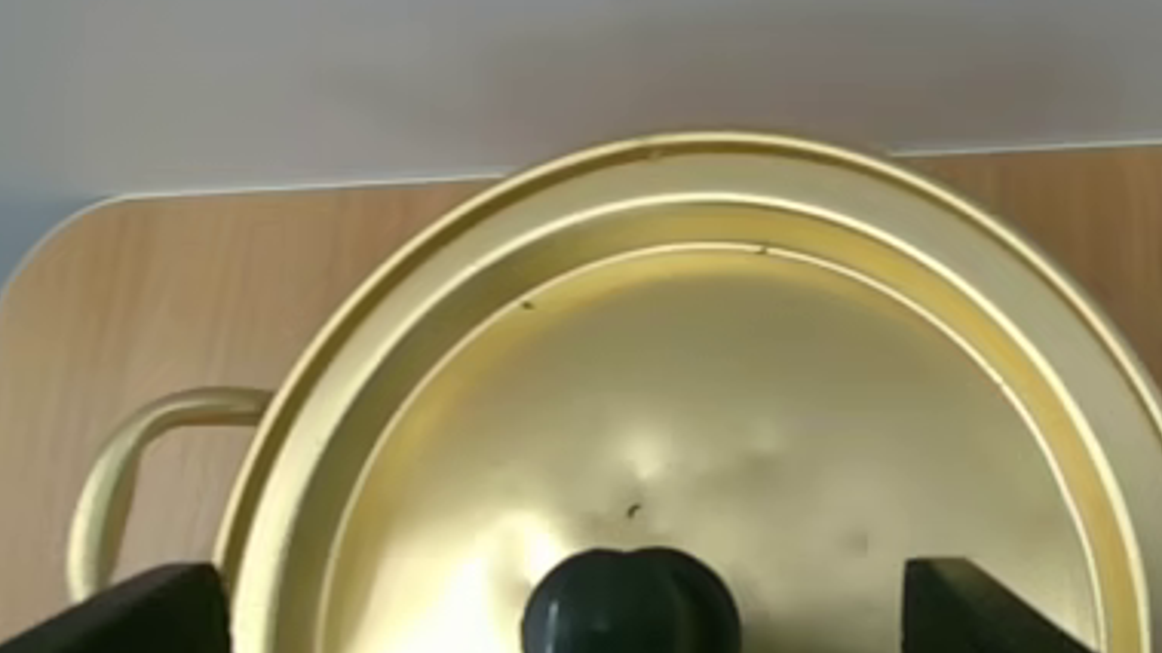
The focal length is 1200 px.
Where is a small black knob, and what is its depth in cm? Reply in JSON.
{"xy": [626, 633], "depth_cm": 16.9}
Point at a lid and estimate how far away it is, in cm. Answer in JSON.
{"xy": [694, 366], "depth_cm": 20.2}
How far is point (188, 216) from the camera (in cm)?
34.8
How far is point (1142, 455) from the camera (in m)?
0.174
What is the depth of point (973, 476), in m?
0.184
